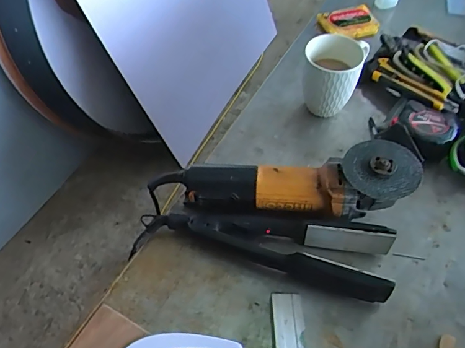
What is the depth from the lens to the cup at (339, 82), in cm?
63.6
